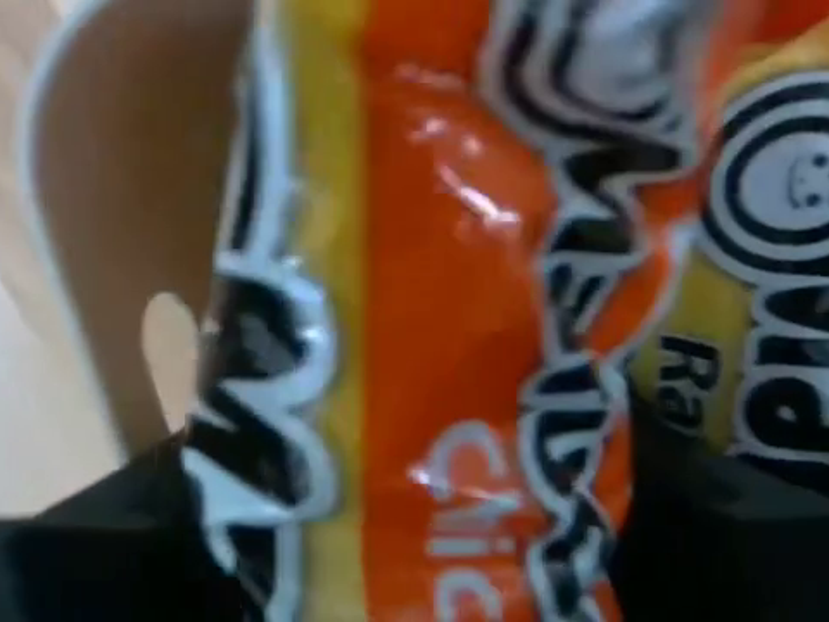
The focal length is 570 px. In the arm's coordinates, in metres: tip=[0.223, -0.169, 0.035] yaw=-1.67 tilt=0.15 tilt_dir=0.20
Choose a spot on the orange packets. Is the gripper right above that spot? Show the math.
Orange packets: at (491, 260)
Where the gripper would land: (406, 406)
Error right in the picture ≈ 0.006 m
Error up in the picture ≈ 0.035 m
Picture right, in the arm's axes = (cos(yaw), sin(yaw)) = (cos(-1.67), sin(-1.67)) = (-0.099, -0.995)
Picture up, in the arm's axes = (-sin(yaw), cos(yaw)) = (0.995, -0.099)
Move = error right × picture right + error up × picture up = 0.006 × (-0.099, -0.995) + 0.035 × (0.995, -0.099) = (0.034, -0.009) m
New position = tip + move = (0.223, -0.169) + (0.034, -0.009) = (0.257, -0.178) m
Length of the move = √(0.034² + (-0.009)²) = 0.035 m
Lined up (within 0.02 m)? 0.035 ≥ 0.02, so no
